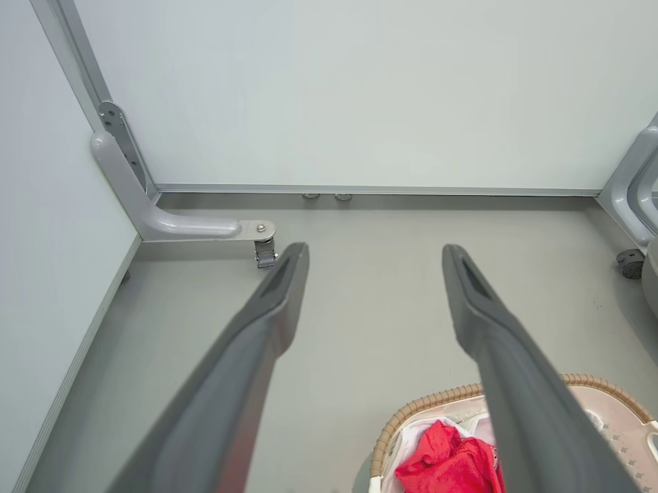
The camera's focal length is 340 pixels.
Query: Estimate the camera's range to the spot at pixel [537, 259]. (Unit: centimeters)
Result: Depth: 63.8 centimeters.
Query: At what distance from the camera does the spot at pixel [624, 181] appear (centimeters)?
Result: Around 63.3 centimeters.
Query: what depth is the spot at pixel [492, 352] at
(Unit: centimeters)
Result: Close to 6.9 centimeters.
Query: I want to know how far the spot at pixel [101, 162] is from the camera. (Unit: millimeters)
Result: The depth is 455 millimeters.
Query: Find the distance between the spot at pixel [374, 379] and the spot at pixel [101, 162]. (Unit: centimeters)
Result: Just about 47.4 centimeters.
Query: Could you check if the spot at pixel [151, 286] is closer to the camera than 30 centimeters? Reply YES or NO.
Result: NO
